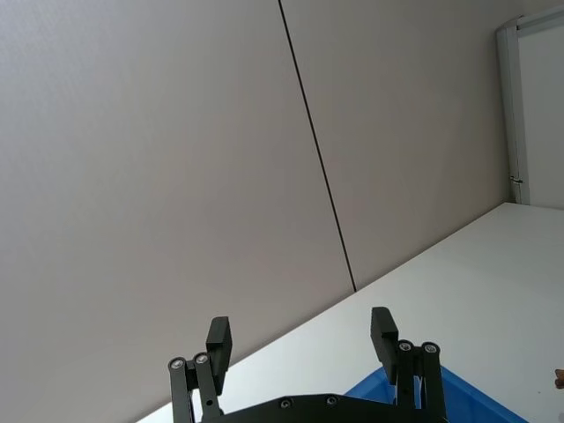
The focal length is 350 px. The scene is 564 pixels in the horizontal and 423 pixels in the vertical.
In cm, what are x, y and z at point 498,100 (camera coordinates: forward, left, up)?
(68.1, -42.6, 20.9)

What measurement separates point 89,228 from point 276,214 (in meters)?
0.245

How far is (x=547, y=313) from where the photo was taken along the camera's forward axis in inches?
17.25

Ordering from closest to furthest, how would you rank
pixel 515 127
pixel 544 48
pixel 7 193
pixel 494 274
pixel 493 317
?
1. pixel 7 193
2. pixel 493 317
3. pixel 494 274
4. pixel 544 48
5. pixel 515 127

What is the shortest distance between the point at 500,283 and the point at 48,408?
62.8cm

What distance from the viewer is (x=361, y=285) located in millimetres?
609

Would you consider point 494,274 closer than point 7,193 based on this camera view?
No

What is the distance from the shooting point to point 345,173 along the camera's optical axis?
22.05 inches

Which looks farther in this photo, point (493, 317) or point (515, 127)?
point (515, 127)

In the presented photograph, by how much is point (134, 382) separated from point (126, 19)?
0.452 meters

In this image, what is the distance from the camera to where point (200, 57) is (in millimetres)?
442

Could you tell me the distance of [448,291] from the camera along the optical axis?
53.0 cm

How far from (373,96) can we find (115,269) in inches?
17.92

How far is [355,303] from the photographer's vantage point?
1.853 ft

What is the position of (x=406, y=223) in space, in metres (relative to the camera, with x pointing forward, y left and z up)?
(0.633, -0.225, -0.031)

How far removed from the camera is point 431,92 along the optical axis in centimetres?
60.8

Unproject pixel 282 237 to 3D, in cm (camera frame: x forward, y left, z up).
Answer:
(52.7, 0.2, -4.7)

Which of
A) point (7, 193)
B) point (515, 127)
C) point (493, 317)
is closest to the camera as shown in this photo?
point (7, 193)

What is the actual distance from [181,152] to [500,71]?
2.030ft

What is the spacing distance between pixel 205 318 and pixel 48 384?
0.196m

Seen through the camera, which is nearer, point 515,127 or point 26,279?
point 26,279

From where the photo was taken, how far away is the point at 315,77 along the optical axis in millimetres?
513

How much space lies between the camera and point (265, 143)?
49.5 cm
